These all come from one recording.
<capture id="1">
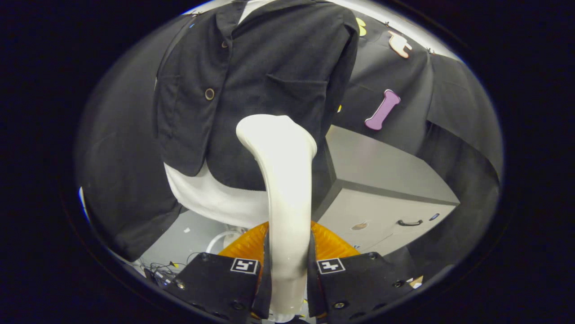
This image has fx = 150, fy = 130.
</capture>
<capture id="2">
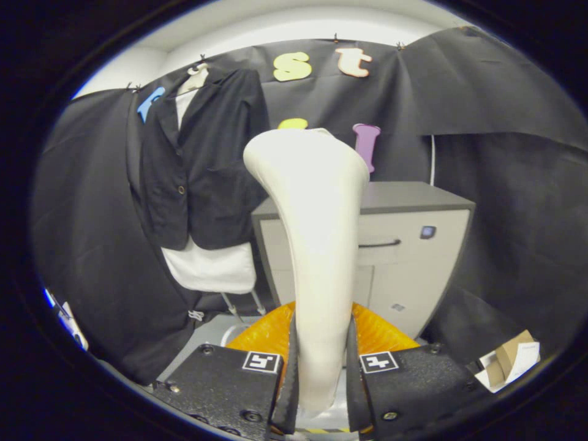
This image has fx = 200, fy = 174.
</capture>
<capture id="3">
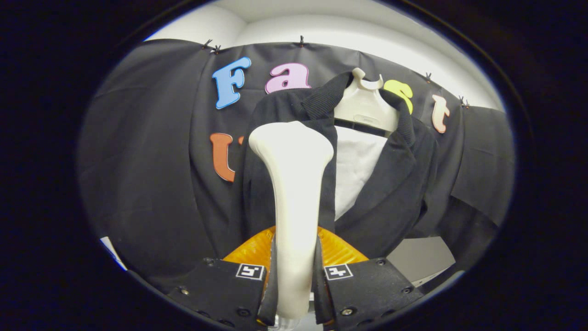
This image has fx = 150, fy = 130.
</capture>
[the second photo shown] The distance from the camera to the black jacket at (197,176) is 47.2 cm.
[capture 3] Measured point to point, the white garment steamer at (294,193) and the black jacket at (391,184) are 19.1 cm apart.
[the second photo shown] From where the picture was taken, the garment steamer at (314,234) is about 11.7 cm away.
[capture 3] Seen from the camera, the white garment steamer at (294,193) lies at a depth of 11.6 cm.
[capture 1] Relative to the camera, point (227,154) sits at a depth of 25.1 cm.
